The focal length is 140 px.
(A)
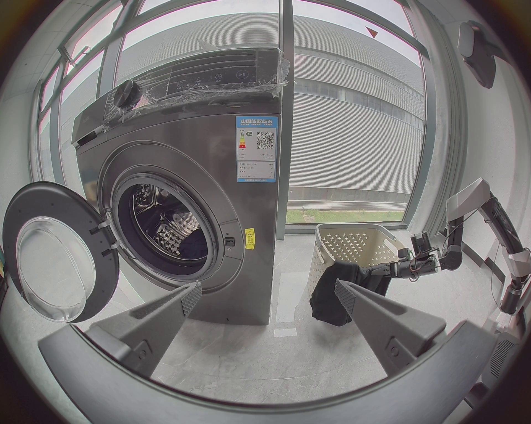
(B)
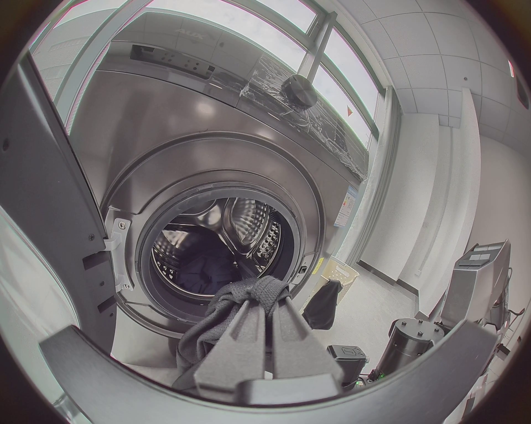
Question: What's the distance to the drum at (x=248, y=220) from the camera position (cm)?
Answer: 57.7 centimetres

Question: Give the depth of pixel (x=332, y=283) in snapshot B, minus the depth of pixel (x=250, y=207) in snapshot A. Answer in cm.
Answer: 29.6 centimetres

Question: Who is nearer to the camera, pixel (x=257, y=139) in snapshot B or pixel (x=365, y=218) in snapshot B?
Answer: Pixel (x=257, y=139) in snapshot B

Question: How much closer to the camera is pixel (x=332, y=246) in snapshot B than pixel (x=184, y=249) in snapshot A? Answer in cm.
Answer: 14.5 centimetres

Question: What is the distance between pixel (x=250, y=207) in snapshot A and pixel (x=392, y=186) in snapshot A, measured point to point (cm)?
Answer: 152.2 centimetres

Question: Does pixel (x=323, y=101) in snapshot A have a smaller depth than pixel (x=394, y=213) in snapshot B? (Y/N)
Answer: Y

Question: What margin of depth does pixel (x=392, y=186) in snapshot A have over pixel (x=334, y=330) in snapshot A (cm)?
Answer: 61.8 centimetres

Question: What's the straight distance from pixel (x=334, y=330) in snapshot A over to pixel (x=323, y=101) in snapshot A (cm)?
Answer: 132.3 centimetres

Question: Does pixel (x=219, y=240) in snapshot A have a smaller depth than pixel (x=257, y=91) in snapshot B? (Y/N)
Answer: N

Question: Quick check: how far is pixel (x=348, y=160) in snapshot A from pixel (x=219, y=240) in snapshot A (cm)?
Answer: 110.8 centimetres

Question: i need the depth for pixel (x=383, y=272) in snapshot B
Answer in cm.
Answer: 167.2 centimetres

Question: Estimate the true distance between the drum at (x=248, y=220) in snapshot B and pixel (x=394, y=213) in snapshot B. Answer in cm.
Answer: 228.4 centimetres

